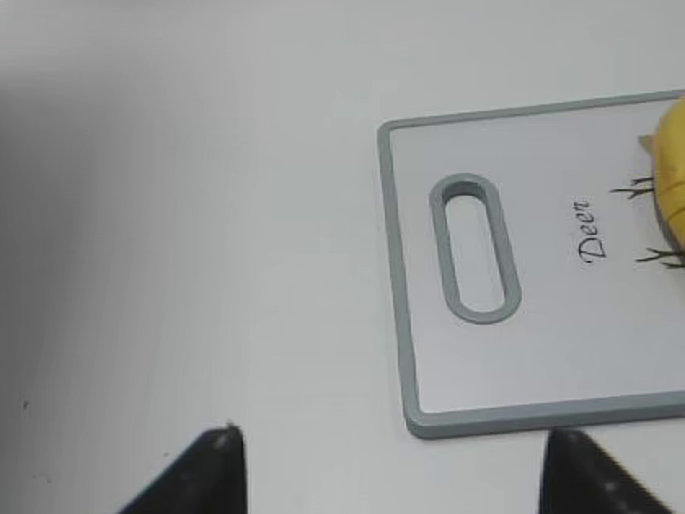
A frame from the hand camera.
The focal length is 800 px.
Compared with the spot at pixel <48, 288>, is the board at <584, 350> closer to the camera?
yep

